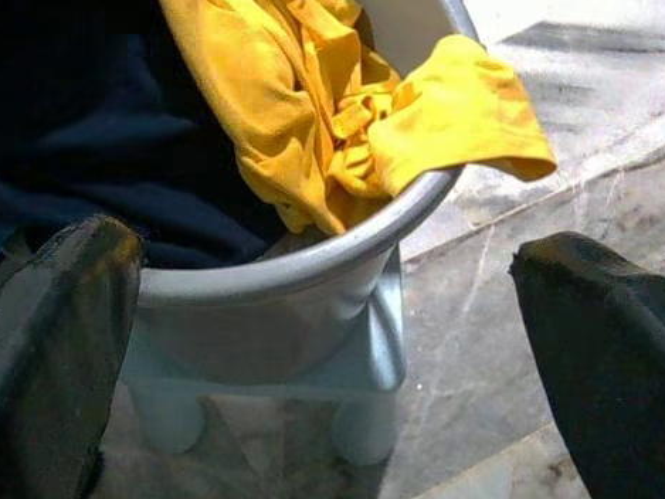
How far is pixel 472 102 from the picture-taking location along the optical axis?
0.313m

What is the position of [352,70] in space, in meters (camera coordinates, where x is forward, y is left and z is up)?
(0.424, -0.014, 0.133)

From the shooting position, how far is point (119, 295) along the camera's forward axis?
0.089 metres

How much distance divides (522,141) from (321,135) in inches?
4.59

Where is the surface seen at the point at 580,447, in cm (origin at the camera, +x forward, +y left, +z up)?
(8.5, -3.5, -2.8)

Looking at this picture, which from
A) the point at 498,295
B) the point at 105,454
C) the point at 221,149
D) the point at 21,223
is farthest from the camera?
the point at 498,295

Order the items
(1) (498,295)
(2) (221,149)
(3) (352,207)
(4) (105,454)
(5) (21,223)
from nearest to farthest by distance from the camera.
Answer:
(5) (21,223), (2) (221,149), (3) (352,207), (4) (105,454), (1) (498,295)

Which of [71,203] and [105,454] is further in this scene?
[105,454]

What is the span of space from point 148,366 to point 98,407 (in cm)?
50.0

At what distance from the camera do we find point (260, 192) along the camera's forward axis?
31.5 centimetres

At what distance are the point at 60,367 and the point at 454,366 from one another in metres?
0.823

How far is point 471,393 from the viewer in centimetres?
83.1

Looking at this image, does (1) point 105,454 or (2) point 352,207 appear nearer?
(2) point 352,207

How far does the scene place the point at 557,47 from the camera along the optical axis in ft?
3.856

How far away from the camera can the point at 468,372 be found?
33.29 inches

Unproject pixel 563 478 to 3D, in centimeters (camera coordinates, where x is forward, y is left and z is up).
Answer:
(78.4, -29.9, -29.9)

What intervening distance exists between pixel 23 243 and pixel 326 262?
14.2 cm

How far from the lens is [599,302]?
7.8 centimetres

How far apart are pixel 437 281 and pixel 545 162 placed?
0.617m

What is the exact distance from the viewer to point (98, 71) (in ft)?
0.864

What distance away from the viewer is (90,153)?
255mm

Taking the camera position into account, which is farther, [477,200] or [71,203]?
[477,200]

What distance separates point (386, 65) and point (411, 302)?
51.4cm
